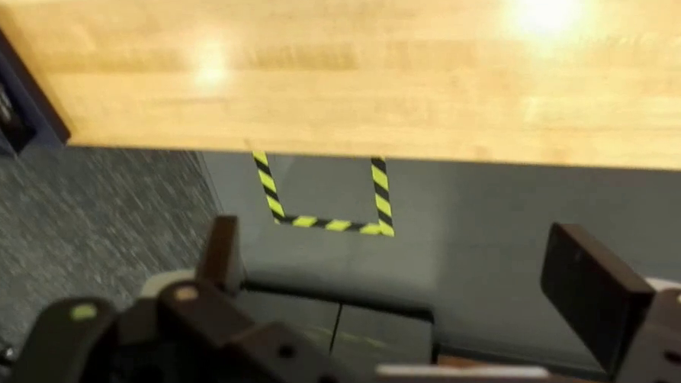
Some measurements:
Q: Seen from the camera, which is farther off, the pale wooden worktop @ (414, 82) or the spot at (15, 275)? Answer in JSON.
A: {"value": "spot at (15, 275)"}
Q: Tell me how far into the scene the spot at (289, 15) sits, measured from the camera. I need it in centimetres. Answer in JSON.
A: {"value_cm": 44}
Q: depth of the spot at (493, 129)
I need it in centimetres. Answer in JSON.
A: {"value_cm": 48}
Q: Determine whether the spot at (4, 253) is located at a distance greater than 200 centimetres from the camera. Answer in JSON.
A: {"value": true}
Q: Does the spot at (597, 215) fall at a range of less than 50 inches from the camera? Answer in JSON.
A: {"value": false}
